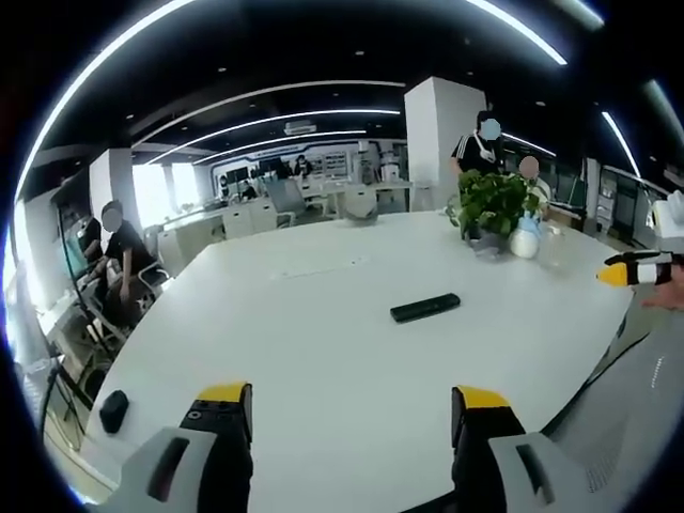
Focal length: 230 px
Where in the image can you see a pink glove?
I don't see a pink glove.
Locate a remote with one point.
425,308
